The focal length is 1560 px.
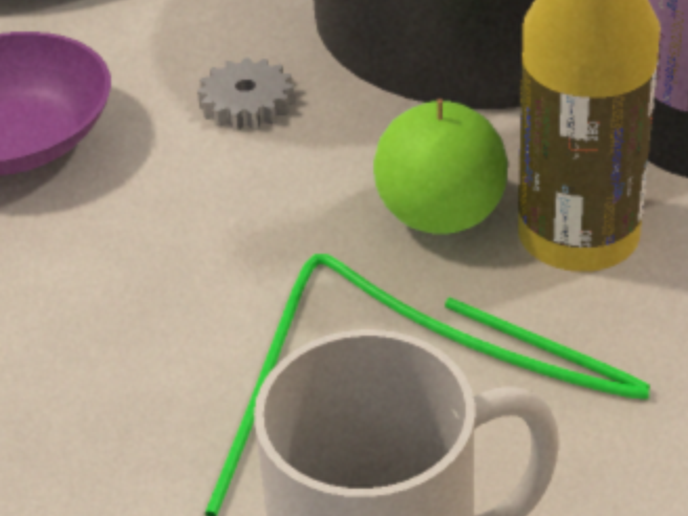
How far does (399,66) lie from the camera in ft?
2.655

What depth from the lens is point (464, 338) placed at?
0.684m

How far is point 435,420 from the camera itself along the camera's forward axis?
554 millimetres

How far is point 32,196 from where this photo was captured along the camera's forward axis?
30.59 inches

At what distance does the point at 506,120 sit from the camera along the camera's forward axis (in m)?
0.804
